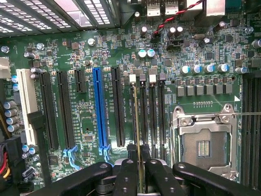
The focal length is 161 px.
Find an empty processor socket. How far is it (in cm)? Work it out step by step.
Pixel: (206, 143)
Edge pixels: (179, 141), (237, 141)
Size in pixels = 237 - 179 = 58 px
Actual size ≈ 6.8 cm
Depth = focal length × actual size / size in pixels = 161 × 6.8 / 58 = 18.9 cm
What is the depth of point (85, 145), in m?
0.196
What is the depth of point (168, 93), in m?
0.184
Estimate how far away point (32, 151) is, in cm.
19.2
